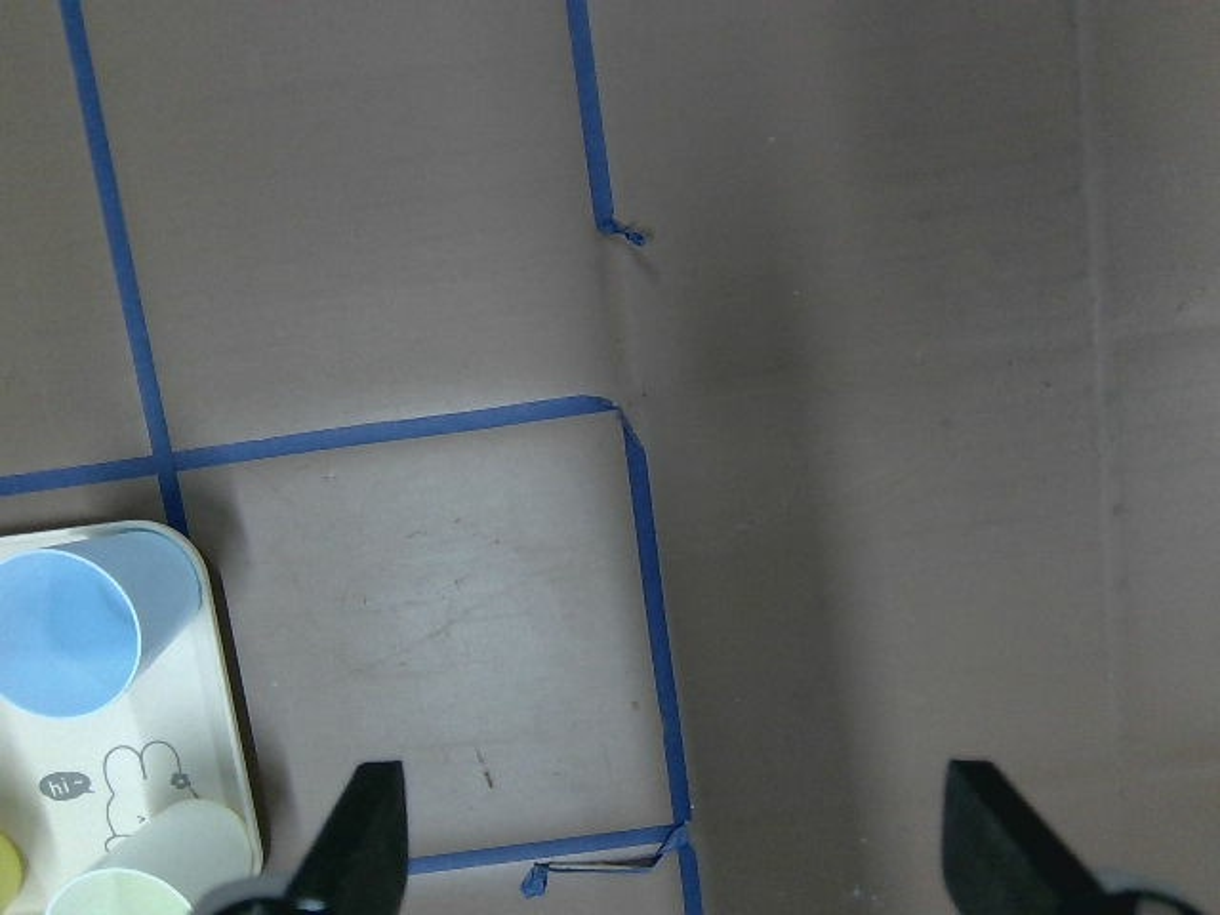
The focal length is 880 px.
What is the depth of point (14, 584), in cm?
40.5
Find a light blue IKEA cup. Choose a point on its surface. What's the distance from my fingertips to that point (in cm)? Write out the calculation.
Where the fingertips would meet: pixel (683, 778), depth ≈ 16.0 cm
Light blue IKEA cup: pixel (90, 609), depth ≈ 45.1 cm
Forward = object depth − fingertip depth = 45.1 − 16.0 = 29.1 cm
Right of the fingertips ≈ -28.0 cm
Down from the fingertips ≈ 1.8 cm
Straight-line distance = √(forward² + right² + down²) = √(29.1² + (-28.0)² + 1.8²) = 40.4 cm
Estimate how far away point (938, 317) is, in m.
0.45
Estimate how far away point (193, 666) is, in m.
0.47
